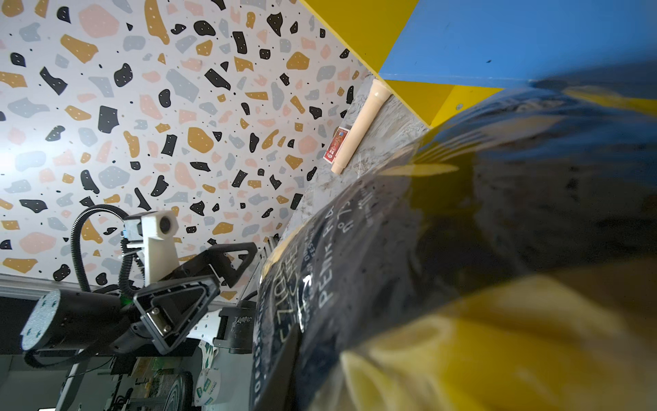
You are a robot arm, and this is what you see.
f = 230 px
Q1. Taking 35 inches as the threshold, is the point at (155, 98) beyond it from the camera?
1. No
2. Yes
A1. 1. No

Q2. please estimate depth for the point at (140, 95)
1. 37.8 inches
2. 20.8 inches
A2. 2. 20.8 inches

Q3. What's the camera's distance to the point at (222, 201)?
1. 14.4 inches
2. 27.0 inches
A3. 2. 27.0 inches

